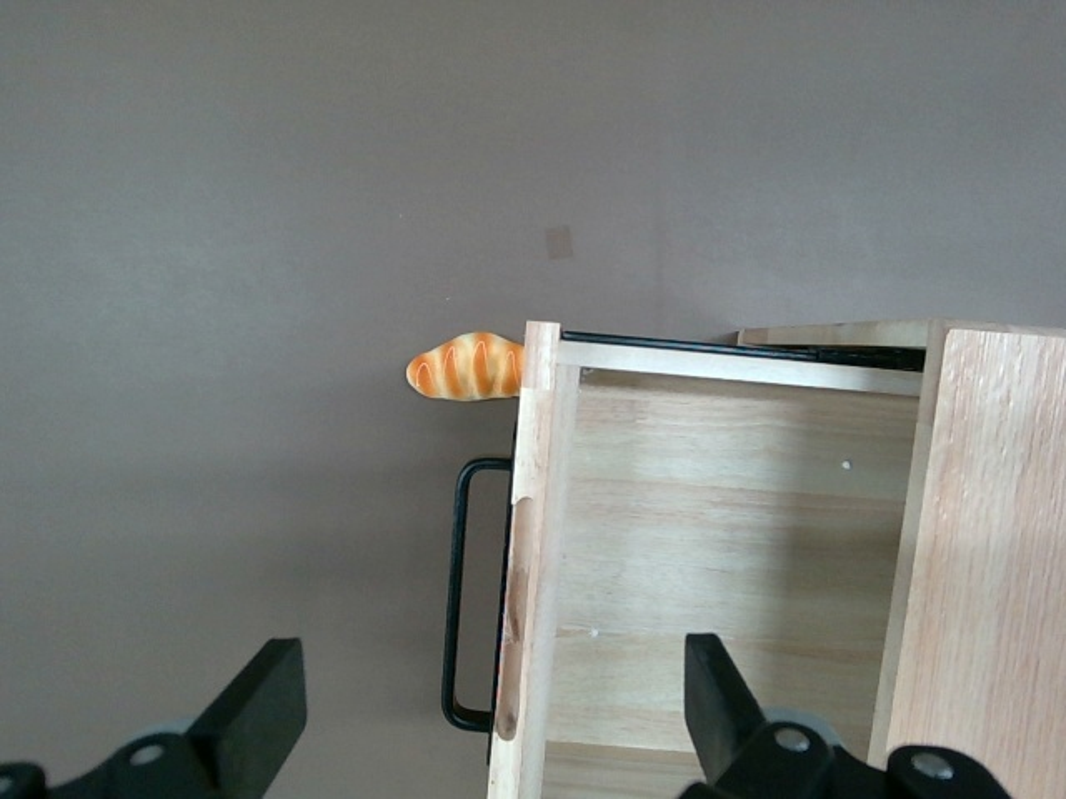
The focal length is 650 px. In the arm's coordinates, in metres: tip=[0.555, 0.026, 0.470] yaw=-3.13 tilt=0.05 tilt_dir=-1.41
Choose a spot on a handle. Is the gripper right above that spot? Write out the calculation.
Handle: at (472, 719)
Going straight down, the gripper lands at: (514, 477)
Error right in the picture ≈ -0.030 m
Error up in the picture ≈ -0.159 m
Picture right, in the arm's axes = (cos(yaw), sin(yaw)) = (cos(-3.13), sin(-3.13)) = (-1.000, -0.012)
Picture up, in the arm's axes = (-sin(yaw), cos(yaw)) = (0.012, -1.000)
Move = error right × picture right + error up × picture up = -0.030 × (-1.000, -0.012) + (-0.159) × (0.012, -1.000) = (0.028, 0.159) m
Target = tip + move = (0.555, 0.026) + (0.028, 0.159) = (0.583, 0.185) m
Length of the move = √(0.028² + 0.159²) = 0.161 m
Lined up (within 0.02 m)? 0.161 ≥ 0.02, so no
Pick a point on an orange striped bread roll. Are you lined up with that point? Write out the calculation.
Orange striped bread roll: at (472, 367)
Going straight down, the gripper lands at: (514, 477)
Error right in the picture ≈ -0.049 m
Error up in the picture ≈ 0.042 m
Picture right, in the arm's axes = (cos(yaw), sin(yaw)) = (cos(-3.13), sin(-3.13)) = (-1.000, -0.012)
Picture up, in the arm's axes = (-sin(yaw), cos(yaw)) = (0.012, -1.000)
Move = error right × picture right + error up × picture up = -0.049 × (-1.000, -0.012) + 0.042 × (0.012, -1.000) = (0.050, -0.041) m
Target = tip + move = (0.555, 0.026) + (0.050, -0.041) = (0.605, -0.015) m
Length of the move = √(0.050² + (-0.041)²) = 0.065 m
Lined up (within 0.02 m)? 0.065 ≥ 0.02, so no
